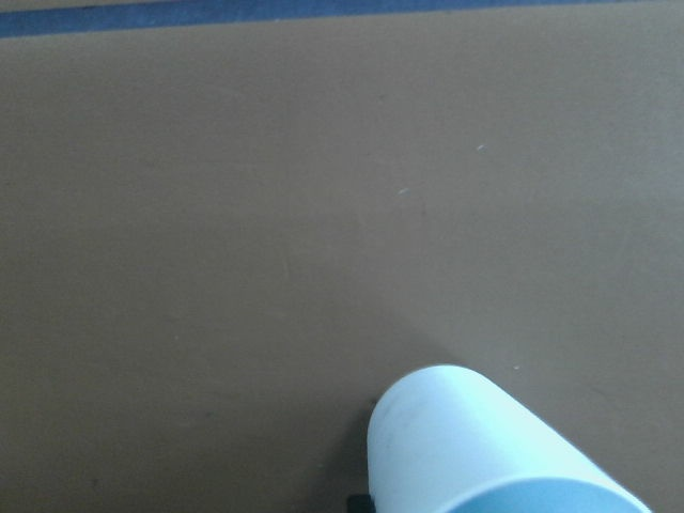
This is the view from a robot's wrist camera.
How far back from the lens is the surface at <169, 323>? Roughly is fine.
Close to 20 cm.
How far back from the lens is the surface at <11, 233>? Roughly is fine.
Close to 20 cm.
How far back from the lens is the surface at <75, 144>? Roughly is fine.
Close to 20 cm.
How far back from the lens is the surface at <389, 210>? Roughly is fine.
Close to 20 cm.
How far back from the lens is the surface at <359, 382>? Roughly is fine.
Close to 20 cm.
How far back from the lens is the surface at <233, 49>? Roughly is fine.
Close to 19 cm.
